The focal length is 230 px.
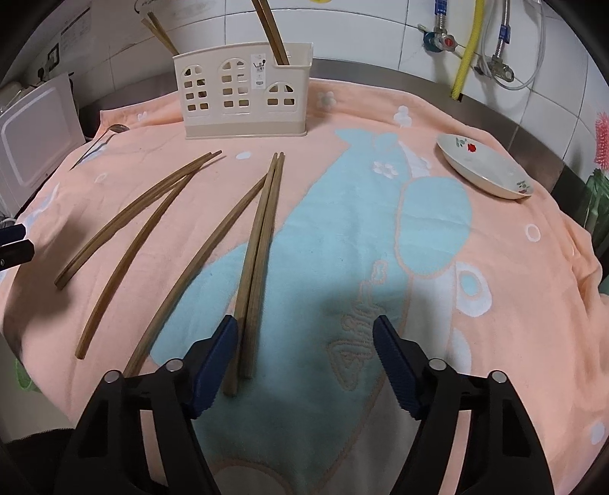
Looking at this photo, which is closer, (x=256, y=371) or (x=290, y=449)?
(x=290, y=449)

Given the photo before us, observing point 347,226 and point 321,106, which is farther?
point 321,106

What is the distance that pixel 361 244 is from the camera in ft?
0.58

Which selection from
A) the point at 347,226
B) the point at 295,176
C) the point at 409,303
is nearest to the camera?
the point at 409,303

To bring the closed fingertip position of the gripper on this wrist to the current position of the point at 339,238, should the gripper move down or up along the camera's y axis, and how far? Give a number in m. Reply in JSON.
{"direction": "up", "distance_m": 0.053}

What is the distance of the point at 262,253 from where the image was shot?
16.4 centimetres

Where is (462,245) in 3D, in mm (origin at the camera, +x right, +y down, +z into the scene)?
(148, -13, 182)

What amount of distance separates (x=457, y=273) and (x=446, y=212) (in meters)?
0.08

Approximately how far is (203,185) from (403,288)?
0.21 metres

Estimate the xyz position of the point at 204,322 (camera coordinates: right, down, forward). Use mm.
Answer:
(-60, 39, 130)

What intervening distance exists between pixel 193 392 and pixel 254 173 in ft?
0.72

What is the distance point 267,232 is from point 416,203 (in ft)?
0.51

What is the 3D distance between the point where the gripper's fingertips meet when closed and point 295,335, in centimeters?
0.9

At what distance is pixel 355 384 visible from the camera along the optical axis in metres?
0.11

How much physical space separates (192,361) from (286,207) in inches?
5.99

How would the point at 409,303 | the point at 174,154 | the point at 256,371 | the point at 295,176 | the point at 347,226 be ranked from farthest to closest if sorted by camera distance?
the point at 174,154, the point at 295,176, the point at 347,226, the point at 409,303, the point at 256,371

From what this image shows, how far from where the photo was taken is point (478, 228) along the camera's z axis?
19.9 centimetres

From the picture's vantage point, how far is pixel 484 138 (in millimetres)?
309

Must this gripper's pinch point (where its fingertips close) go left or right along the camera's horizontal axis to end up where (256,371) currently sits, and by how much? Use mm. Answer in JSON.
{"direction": "left", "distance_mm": 27}

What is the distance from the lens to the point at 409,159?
28.9 centimetres

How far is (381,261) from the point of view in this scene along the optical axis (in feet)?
0.55

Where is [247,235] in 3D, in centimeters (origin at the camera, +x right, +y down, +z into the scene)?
(-4.4, -1.8, 17.6)

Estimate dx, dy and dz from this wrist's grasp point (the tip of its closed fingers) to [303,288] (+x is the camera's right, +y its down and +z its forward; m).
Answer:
(-0.001, -0.018, 0.020)

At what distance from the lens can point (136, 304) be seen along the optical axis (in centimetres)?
13.1

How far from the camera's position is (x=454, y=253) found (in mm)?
175

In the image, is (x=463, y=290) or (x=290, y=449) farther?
(x=463, y=290)

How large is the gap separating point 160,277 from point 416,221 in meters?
0.22
